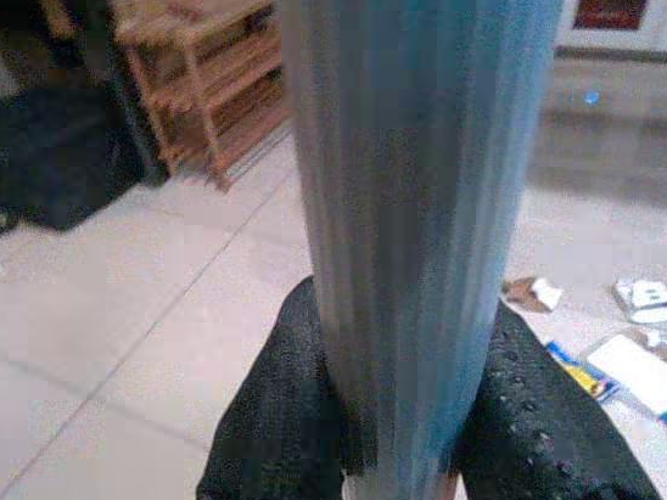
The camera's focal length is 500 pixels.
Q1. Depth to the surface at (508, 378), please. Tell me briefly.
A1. About 6.4 centimeters.

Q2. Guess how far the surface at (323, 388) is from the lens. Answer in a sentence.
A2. That's 6.6 centimeters.

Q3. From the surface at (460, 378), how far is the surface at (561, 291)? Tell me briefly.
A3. roughly 112.0 centimeters

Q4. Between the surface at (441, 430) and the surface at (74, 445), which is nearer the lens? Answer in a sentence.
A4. The closer one is the surface at (441, 430).

